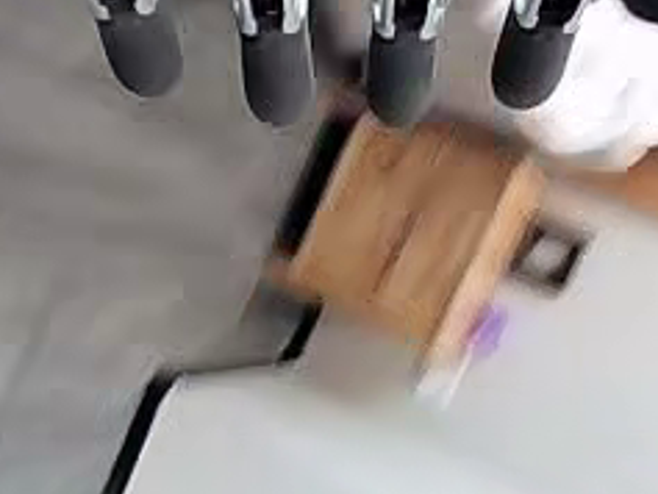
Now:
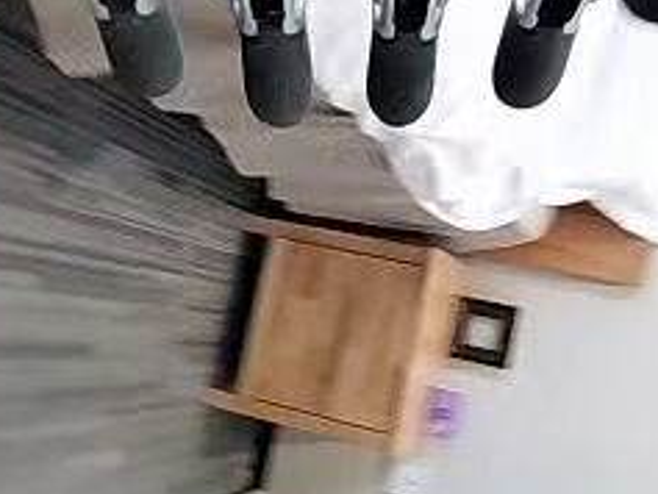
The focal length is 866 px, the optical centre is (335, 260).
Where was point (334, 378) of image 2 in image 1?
[391, 269]
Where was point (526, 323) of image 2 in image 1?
[595, 253]
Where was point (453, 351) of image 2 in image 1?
[515, 266]
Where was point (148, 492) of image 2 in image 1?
[196, 336]
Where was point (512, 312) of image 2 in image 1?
[582, 239]
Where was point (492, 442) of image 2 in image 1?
[533, 364]
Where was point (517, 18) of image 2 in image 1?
on the gripper
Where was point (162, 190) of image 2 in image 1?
hidden
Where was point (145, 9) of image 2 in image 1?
on the gripper
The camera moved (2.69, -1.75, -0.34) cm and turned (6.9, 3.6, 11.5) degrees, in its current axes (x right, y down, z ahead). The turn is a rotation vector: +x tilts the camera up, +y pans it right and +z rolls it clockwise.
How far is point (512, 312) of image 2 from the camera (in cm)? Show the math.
Same point in image 1: (582, 239)
Lens distortion: small
With the camera's turn undone = (582, 239) rotated by (-6.9, -3.6, -11.5) degrees = (526, 300)
Parallax in x = 526 − 512 = 14 px
Pixels from centre = 526 − 335 = 191 px
Depth = (focal length × move right − pixels from centre × move ahead) / parallax = (866 × 2.69 − 191 × (-0.34)) / 14 = (2329.54 − (-64.94)) / 14 = 2394.48 / 14 = 171.0 cm
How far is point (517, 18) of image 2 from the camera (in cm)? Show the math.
Same point in image 1: it moves with the camera, so can't triangulate
Estimated depth ≈ 15.8 cm
